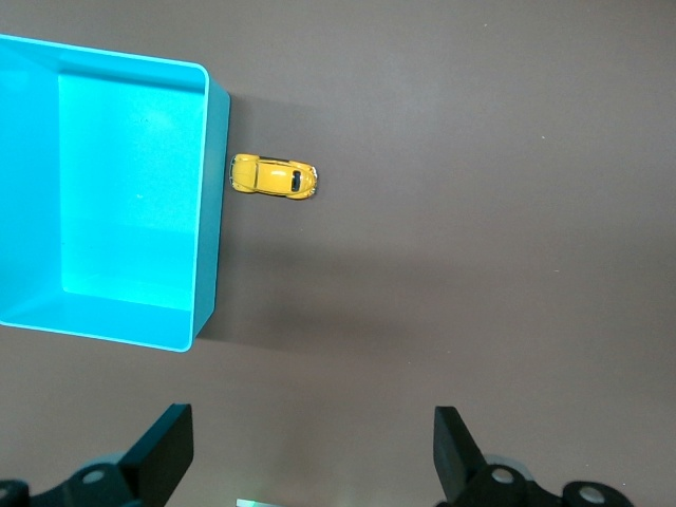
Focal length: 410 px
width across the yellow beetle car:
4.4 cm
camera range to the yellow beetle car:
50.4 cm
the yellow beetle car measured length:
10.7 cm
